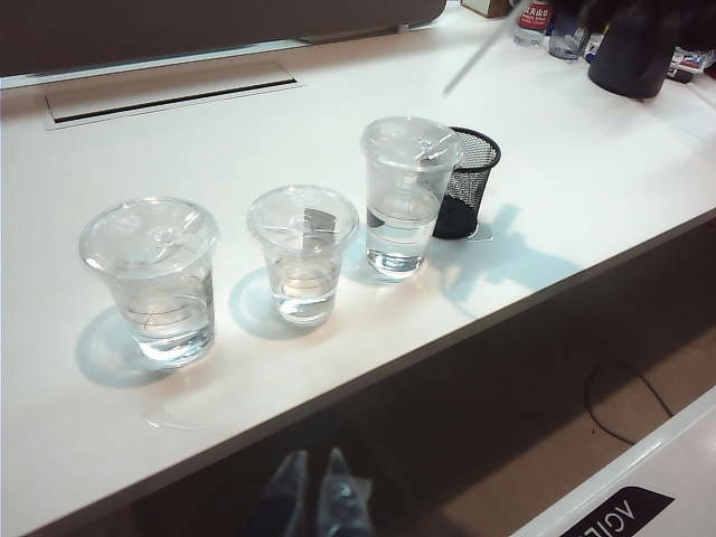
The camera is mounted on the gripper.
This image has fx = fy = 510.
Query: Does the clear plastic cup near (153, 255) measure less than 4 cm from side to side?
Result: No
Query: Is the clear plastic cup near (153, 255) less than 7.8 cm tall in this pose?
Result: No
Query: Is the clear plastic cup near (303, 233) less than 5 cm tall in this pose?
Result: No
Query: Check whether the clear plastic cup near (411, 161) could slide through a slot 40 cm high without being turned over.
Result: Yes
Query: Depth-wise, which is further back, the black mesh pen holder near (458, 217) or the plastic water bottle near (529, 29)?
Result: The plastic water bottle
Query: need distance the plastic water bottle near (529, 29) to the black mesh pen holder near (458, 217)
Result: About 72.6 cm
